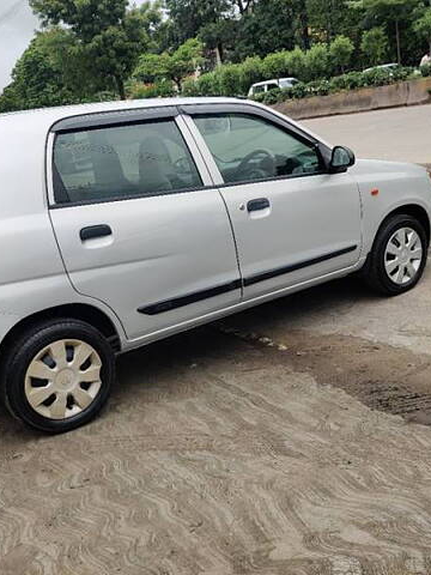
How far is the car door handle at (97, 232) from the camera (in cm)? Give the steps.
Endpoints: (79, 235), (111, 228)
Real size ~ 17.9 cm
Size in pixels = sqrt((111 - 79)**2 + (235 - 228)**2) = 33 px
Focal length ~ 620 px
Distance from the camera = focal length * real size / size in pixels = 620 * 17.9 / 33 = 336.3 cm
